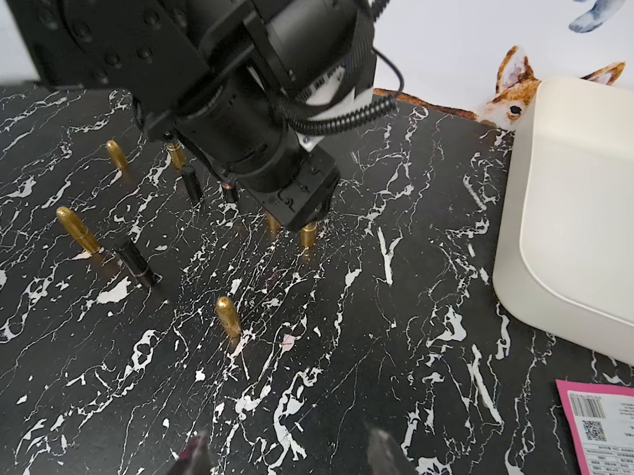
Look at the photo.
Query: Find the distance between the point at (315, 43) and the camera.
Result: 0.177 m
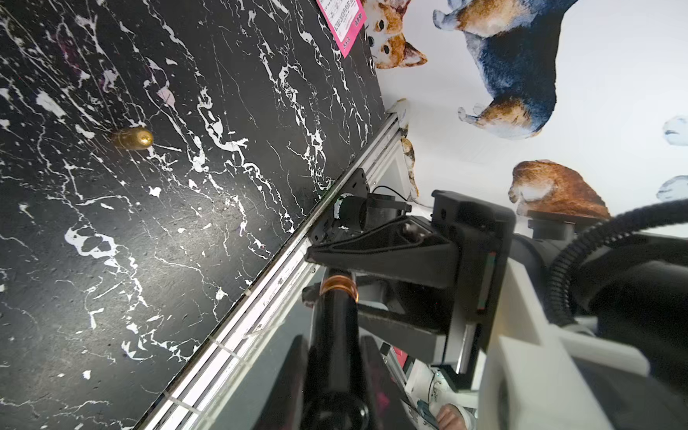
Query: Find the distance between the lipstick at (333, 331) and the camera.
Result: 0.102 m
